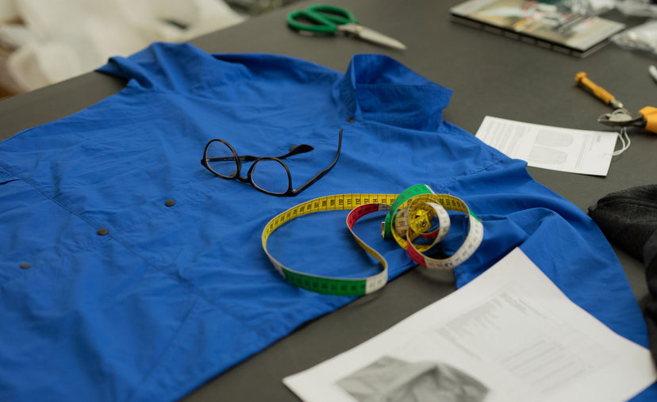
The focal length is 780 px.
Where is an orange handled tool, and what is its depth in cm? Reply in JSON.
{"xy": [597, 90], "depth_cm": 106.6}
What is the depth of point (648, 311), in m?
0.742
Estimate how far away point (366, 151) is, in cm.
94.3
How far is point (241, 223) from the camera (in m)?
0.834
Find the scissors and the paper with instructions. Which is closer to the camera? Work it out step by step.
Scissors: at (336, 24), depth ≈ 128.1 cm
Paper with instructions: at (551, 146), depth ≈ 97.5 cm
Compare the depths: 97.5 < 128.1
Closer to the camera: paper with instructions
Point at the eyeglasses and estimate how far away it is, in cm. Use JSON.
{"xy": [259, 168], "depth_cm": 91.3}
